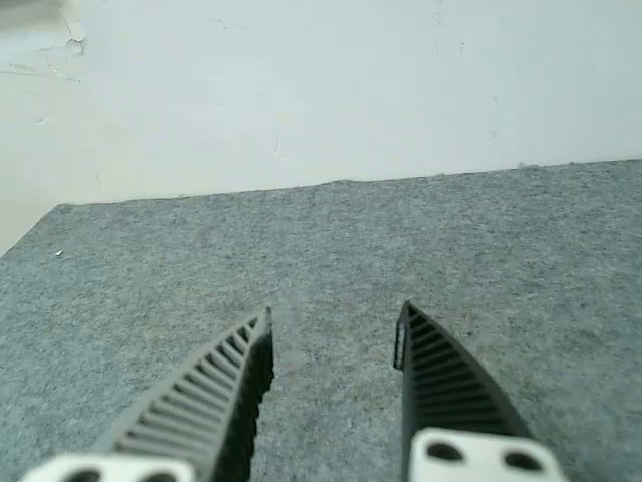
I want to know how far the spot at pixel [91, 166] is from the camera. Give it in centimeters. 54
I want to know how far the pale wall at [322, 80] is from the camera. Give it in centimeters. 45
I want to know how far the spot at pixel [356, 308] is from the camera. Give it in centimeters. 34
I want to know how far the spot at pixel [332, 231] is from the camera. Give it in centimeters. 43
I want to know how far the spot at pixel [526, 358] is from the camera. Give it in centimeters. 28
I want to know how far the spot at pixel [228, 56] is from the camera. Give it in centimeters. 44
